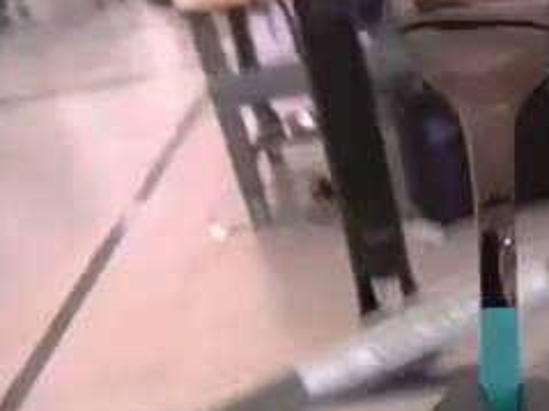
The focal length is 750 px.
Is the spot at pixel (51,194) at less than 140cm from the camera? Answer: no
